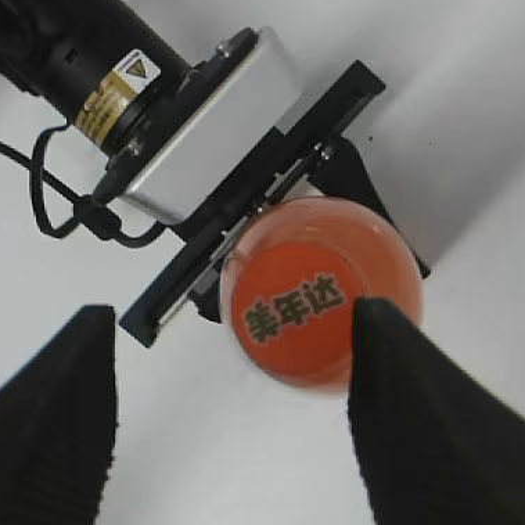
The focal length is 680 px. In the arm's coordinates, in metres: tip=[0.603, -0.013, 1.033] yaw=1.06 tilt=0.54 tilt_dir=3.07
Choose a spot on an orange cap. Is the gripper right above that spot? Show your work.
Orange cap: pixel (288, 306)
Spot straight below the gripper: (283, 325)
Error right in the image ≈ 0.002 m
Error up in the image ≈ 0.005 m
Image right, in the arm's axes = (cos(yaw), sin(yaw)) = (cos(1.06), sin(1.06)) = (0.489, 0.872)
Image up, in the arm's axes = (-sin(yaw), cos(yaw)) = (-0.872, 0.489)
Move = error right × image right + error up × image up = 0.002 × (0.489, 0.872) + 0.005 × (-0.872, 0.489) = (-0.003, 0.004) m
Target = tip + move = (0.603, -0.013) + (-0.003, 0.004) = (0.600, -0.009) m
Length of the move = √((-0.003)² + 0.004²) = 0.005 m
Lined up (within 0.02 m)? 0.005 < 0.02, so yes
